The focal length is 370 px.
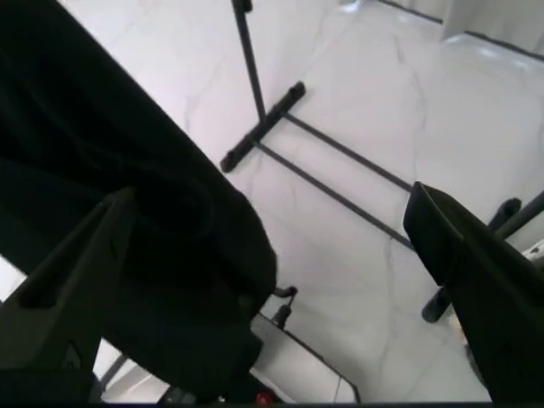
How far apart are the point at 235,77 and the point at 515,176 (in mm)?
943

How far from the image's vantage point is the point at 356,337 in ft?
3.105

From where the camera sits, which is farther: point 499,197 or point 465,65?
point 465,65

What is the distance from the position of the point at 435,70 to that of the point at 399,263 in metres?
0.678

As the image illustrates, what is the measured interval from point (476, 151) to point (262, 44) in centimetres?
82.8

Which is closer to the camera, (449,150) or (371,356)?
(371,356)

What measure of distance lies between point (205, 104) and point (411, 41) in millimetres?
755

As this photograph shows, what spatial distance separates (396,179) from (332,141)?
227 mm

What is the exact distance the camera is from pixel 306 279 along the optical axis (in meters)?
1.019

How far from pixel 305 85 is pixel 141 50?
0.706m

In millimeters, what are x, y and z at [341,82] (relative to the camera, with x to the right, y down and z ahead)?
(237, -418, 1277)

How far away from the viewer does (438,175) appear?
1.100m

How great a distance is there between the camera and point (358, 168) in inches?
44.69

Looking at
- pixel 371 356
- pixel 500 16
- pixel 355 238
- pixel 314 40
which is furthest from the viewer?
pixel 314 40

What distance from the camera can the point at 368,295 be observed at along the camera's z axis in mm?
983

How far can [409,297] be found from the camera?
970 mm

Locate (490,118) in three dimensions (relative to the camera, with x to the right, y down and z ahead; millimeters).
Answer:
(659, -260, 1156)

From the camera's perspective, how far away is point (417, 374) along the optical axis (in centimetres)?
89.7

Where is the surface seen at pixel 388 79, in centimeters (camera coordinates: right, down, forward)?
(38.7, -41.6, 125.9)

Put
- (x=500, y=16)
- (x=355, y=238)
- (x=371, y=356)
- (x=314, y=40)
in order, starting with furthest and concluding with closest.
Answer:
(x=314, y=40), (x=500, y=16), (x=355, y=238), (x=371, y=356)

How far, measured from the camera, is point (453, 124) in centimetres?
116.3

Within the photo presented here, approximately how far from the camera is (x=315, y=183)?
112.7cm
